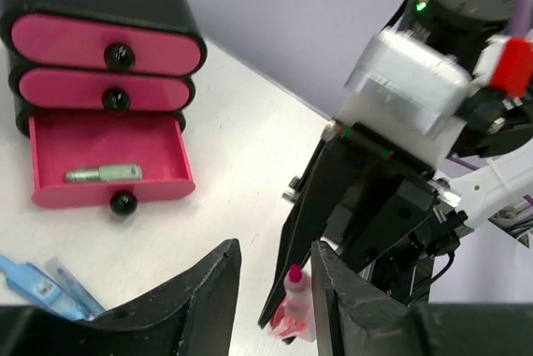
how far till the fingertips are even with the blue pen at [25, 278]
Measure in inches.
3.4 inches.
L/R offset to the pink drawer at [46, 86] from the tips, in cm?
25.1 centimeters to the left.
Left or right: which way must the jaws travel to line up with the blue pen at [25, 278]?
Left.
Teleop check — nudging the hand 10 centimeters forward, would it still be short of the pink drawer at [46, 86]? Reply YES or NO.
YES.
